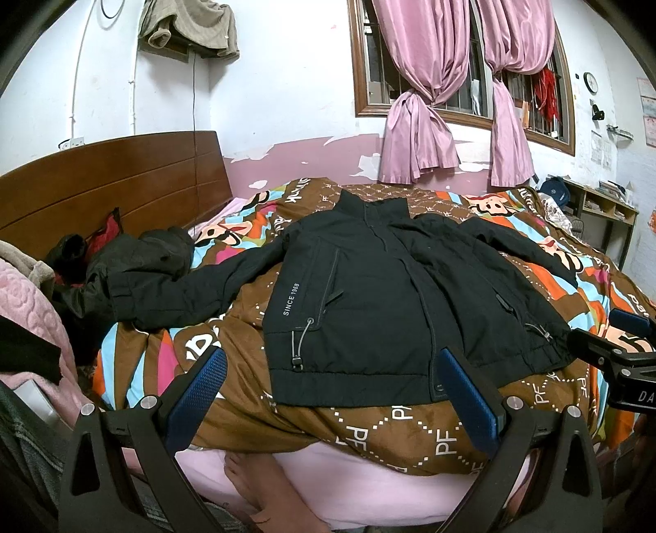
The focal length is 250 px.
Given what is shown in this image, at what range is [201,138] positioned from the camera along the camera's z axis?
111.3cm

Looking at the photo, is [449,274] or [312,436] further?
[449,274]

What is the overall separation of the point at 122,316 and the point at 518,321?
633 millimetres

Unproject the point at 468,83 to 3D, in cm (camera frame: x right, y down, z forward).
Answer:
(90.5, -124.6, 108.9)

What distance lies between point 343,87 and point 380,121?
0.997ft

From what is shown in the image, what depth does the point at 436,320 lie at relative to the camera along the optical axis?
1.027 feet

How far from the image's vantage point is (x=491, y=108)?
108.2 centimetres

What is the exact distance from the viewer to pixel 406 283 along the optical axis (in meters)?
0.367

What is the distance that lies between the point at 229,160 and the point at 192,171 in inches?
16.87

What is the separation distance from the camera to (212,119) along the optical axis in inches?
50.77

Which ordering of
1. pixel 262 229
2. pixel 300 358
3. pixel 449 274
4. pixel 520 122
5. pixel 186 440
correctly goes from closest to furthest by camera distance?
1. pixel 186 440
2. pixel 300 358
3. pixel 449 274
4. pixel 262 229
5. pixel 520 122

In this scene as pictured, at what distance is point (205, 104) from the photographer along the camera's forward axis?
3.839 ft

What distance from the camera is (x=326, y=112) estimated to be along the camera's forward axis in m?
1.248

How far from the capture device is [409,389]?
0.261 meters

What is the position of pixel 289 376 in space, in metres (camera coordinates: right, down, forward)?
(-0.043, 0.111, 0.256)

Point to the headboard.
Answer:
[111,183]

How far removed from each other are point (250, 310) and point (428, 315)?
253 millimetres

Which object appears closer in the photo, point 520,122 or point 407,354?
point 407,354
